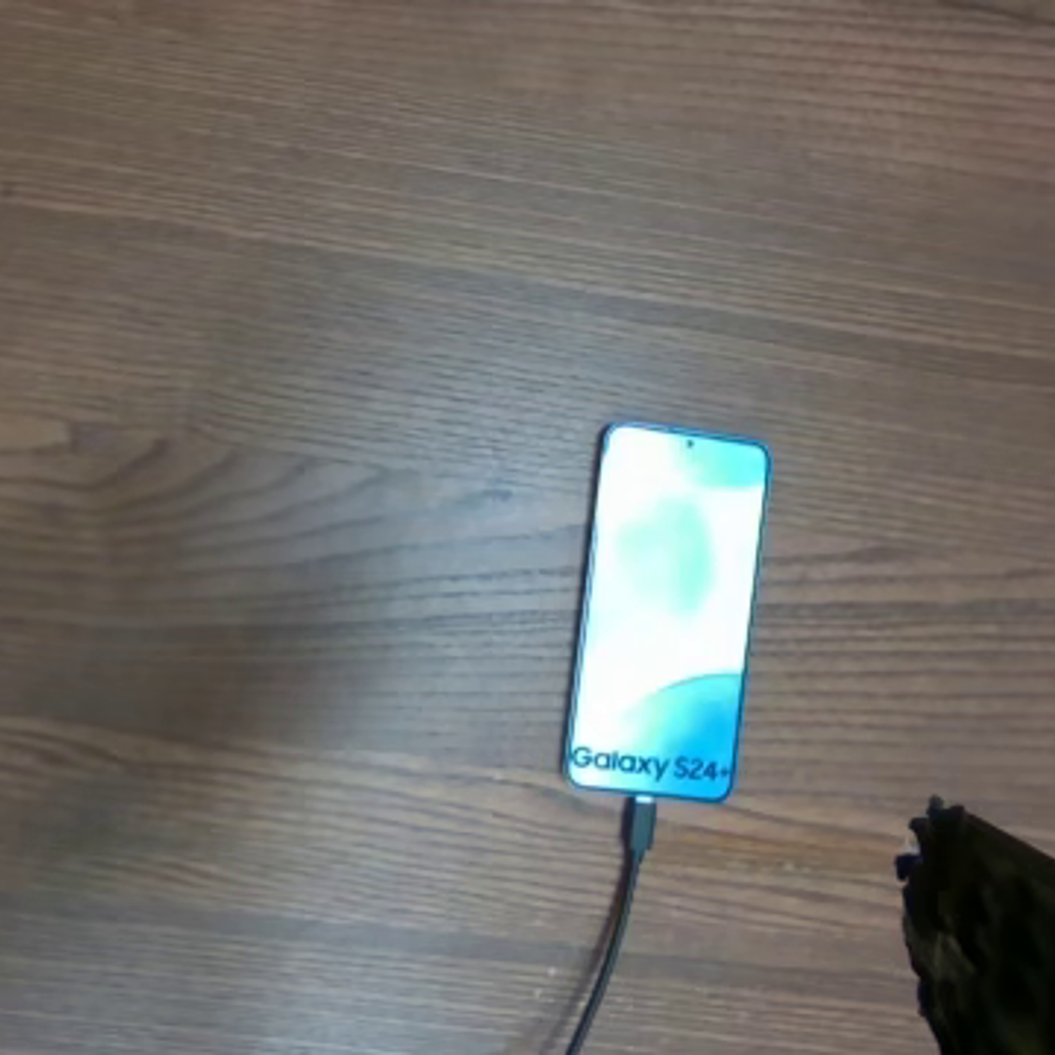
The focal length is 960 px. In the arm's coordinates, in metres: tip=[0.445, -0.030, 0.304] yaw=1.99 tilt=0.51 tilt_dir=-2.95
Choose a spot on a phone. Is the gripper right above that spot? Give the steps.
Phone: at (681, 485)
Spot straight below the gripper: (303, 639)
Error right in the picture ≈ 0.161 m
Error up in the picture ≈ 0.068 m
Picture right, in the arm's axes = (cos(yaw), sin(yaw)) = (cos(1.99), sin(1.99)) = (-0.407, 0.913)
Picture up, in the arm's axes = (-sin(yaw), cos(yaw)) = (-0.913, -0.407)
Move = error right * picture right + error up * picture up = 0.161 * (-0.407, 0.913) + 0.068 * (-0.913, -0.407) = (-0.128, 0.119) m
Goal = tip + move = (0.445, -0.030) + (-0.128, 0.119) = (0.317, 0.089) m
Distance to move = sqrt((-0.128)^2 + 0.119^2) = 0.175 m
Lined up (within 0.02 m)? 0.175 >= 0.02, so no
